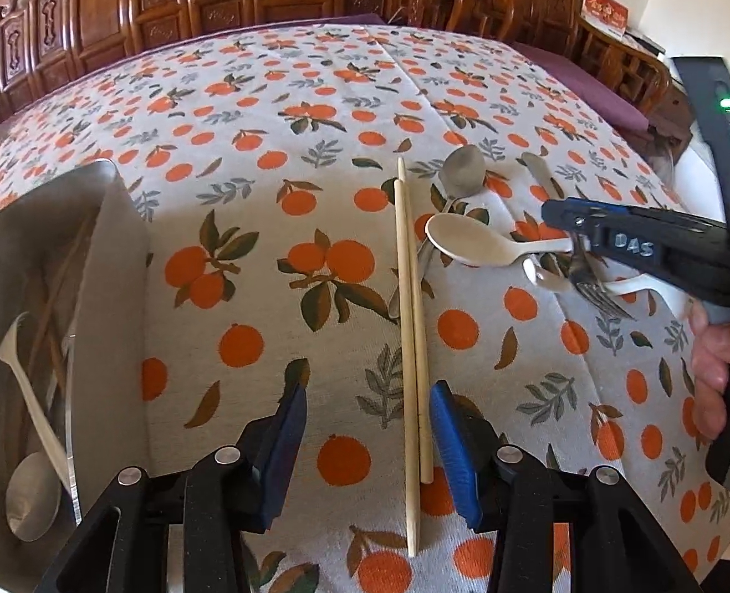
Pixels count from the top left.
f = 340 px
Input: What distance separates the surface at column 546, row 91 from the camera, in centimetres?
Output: 37
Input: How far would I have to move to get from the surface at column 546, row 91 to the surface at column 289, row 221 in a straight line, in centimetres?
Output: 43
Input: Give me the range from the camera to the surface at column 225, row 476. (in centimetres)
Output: 7
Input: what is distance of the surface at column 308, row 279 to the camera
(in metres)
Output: 0.17
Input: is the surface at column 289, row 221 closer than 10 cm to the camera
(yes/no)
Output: No
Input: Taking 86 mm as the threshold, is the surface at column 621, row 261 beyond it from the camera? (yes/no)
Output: Yes
